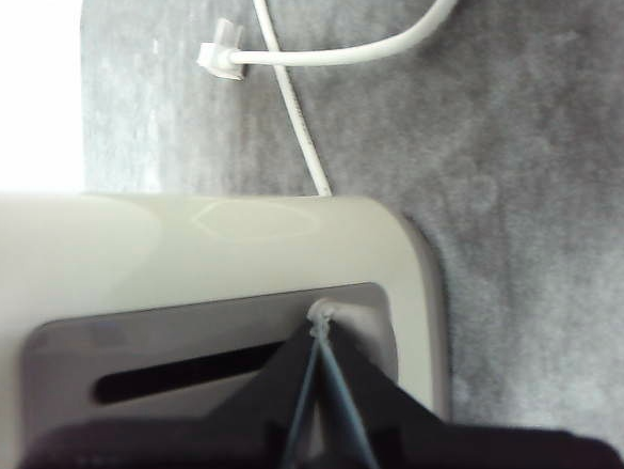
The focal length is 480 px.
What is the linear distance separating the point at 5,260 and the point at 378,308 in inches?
4.46

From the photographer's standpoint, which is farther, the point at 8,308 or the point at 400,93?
the point at 400,93

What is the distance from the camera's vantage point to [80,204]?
13.8 cm

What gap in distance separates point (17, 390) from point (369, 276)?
110 mm

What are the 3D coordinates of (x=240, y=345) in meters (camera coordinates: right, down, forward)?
(-0.021, 0.032, 0.140)

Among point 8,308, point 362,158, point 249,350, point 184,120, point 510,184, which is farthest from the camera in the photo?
point 184,120

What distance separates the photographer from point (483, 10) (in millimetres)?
174

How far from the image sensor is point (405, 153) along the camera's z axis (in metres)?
0.207

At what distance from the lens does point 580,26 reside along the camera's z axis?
14.8 centimetres

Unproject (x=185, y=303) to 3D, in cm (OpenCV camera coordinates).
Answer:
(-3.5, 1.9, 13.4)

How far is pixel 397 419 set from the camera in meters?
0.080

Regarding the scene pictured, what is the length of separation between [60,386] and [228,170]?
24.7 centimetres

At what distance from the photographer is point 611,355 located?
0.147m

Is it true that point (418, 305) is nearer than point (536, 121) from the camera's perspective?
No

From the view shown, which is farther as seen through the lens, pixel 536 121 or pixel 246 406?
pixel 536 121

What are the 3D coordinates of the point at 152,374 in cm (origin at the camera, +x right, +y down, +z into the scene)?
(-4.1, 3.6, 12.7)

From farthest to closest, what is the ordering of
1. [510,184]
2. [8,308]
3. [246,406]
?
[510,184] > [8,308] > [246,406]

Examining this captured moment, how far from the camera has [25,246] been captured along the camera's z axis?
0.399 ft

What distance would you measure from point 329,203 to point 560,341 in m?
0.096

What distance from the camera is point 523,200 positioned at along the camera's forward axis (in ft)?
0.547

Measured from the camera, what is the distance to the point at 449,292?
194mm

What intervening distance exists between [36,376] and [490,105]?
163mm

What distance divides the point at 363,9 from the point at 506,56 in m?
0.081
